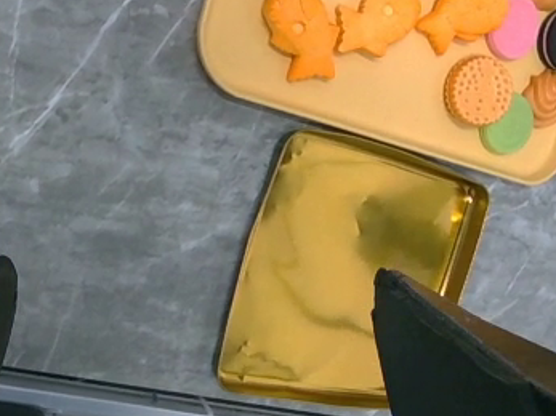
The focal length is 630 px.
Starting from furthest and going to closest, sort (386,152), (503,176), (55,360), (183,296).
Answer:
(503,176)
(386,152)
(183,296)
(55,360)

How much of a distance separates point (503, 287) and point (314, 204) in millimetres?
195

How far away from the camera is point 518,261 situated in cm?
51.1

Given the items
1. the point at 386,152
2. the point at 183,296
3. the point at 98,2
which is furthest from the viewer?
the point at 386,152

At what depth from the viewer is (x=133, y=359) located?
376 millimetres

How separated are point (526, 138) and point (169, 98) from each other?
26.8 centimetres

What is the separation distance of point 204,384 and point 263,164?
0.147 m

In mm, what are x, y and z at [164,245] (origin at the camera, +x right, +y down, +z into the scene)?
(-68, 22, 369)

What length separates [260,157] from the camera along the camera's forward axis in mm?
387

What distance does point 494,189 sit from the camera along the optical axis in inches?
19.04

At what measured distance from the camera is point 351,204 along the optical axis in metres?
0.423

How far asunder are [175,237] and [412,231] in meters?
0.175

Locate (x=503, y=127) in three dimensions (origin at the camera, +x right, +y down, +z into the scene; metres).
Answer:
(0.159, -0.057, 0.459)

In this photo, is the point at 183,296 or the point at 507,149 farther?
the point at 507,149

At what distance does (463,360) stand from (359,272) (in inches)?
13.49

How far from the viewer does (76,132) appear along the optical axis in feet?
1.088

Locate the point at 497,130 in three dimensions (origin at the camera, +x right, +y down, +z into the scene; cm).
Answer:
(15.4, -5.5, 45.7)

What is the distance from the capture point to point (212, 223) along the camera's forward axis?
381mm

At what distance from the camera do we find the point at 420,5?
1.307 feet

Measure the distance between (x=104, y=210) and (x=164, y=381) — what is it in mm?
118

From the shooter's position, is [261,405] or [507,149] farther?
[507,149]

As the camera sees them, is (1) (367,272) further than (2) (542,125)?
No

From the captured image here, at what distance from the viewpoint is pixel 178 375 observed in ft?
1.287
